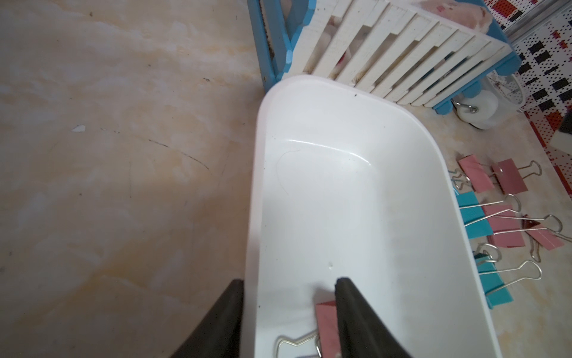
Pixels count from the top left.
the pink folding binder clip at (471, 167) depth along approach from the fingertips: 20 centimeters
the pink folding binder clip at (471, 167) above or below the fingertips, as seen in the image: above
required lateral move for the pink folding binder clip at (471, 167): right
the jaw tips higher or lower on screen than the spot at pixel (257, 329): higher
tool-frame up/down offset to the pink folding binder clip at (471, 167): down 3 centimeters
